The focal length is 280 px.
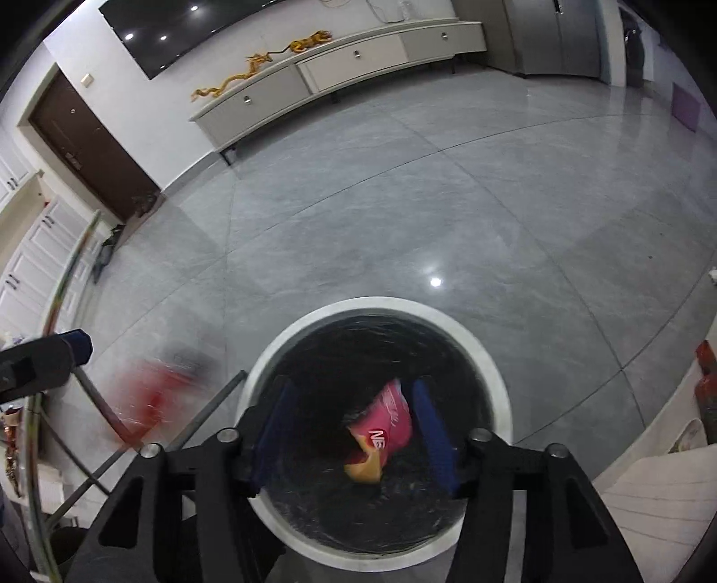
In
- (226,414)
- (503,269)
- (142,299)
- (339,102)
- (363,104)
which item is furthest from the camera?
(339,102)

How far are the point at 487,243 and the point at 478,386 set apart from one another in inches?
17.97

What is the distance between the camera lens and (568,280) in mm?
452

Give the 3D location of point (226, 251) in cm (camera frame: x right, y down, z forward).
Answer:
(-45.1, -21.4, 88.3)

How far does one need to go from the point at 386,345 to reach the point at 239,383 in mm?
412

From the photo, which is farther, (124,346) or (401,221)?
(124,346)

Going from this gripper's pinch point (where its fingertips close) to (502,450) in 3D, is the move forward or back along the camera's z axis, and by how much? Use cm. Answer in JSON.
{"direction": "back", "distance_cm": 6.0}

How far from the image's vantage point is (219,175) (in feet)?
4.419

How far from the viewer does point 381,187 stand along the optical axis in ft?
2.508

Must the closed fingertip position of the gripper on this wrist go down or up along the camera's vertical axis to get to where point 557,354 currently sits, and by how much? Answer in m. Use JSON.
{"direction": "down", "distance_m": 0.042}

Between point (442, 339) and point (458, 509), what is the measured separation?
0.154m

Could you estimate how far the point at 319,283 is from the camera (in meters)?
0.662

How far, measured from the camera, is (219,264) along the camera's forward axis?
0.865 metres

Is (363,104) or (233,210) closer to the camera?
(233,210)

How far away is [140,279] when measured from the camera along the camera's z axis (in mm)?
1135

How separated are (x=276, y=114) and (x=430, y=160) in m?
1.018

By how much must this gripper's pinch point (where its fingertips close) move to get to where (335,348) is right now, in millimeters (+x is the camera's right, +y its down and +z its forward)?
(-22, 4, 176)

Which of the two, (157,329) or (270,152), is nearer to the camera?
(157,329)

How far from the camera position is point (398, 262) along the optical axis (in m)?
0.614

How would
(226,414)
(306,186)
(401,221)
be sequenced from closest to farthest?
(226,414), (401,221), (306,186)

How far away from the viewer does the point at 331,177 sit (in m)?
0.881

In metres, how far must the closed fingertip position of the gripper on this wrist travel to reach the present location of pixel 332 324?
0.160

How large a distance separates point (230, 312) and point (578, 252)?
91.5cm

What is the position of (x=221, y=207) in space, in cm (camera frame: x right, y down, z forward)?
(-60.5, -47.7, 109.0)

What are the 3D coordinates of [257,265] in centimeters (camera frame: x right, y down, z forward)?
(-28.7, -13.9, 77.7)

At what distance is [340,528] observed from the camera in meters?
0.201

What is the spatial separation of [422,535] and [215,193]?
1.528 metres
